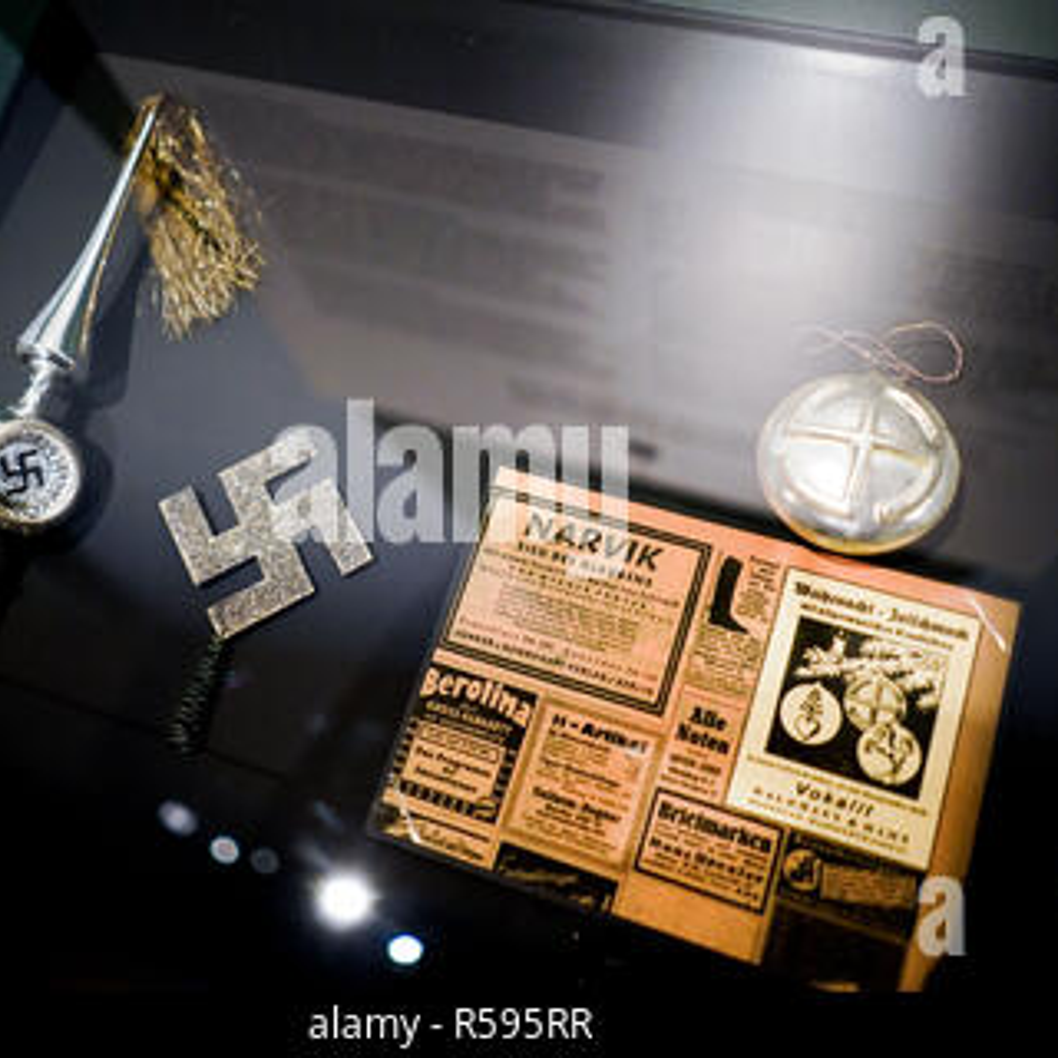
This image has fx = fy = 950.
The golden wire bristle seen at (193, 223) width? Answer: About 45 mm.
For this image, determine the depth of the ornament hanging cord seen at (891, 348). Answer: About 401 mm.
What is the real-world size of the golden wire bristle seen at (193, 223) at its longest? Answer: About 108 mm.
